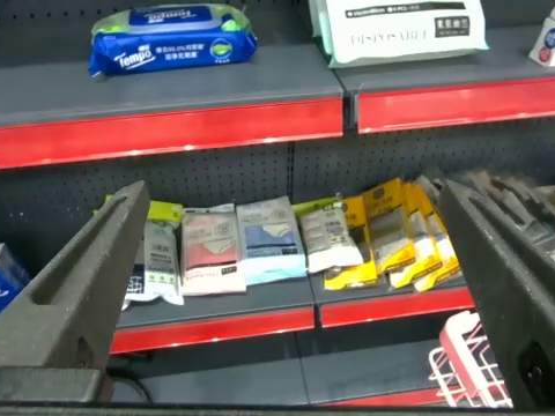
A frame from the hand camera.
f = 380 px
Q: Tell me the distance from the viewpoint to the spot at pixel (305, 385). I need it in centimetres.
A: 98.0 cm
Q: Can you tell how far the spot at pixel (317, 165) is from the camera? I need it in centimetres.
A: 80.8 cm
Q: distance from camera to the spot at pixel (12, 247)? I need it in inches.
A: 32.9 in
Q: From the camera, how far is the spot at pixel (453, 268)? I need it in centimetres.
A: 68.3 cm
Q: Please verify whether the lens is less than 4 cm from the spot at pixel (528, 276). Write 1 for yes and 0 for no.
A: 0
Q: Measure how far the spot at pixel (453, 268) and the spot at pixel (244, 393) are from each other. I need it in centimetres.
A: 60.3 cm
